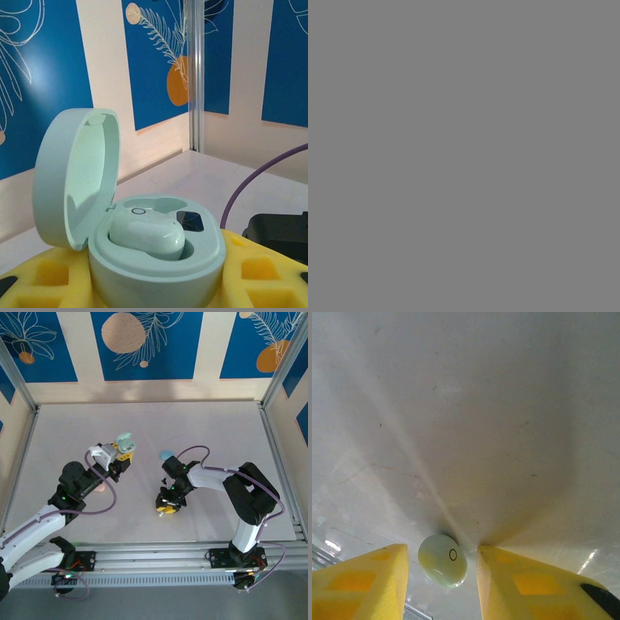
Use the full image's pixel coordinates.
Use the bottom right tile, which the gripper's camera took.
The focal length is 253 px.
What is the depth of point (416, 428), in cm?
6.7
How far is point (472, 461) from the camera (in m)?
0.065
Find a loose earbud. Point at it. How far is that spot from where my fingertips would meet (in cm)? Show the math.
Where the fingertips would meet: at (443, 556), depth ≈ 9.4 cm
Loose earbud: at (442, 559), depth ≈ 8.3 cm
Ahead = object depth - fingertip depth = 8.3 - 9.4 = -1.1 cm
Right of the fingertips ≈ 0.0 cm
Down from the fingertips ≈ -0.3 cm
Straight-line distance = √(ahead² + right² + down²) = √((-1.1)² + 0.0² + (-0.3)²) = 1.1 cm
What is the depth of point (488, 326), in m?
0.043
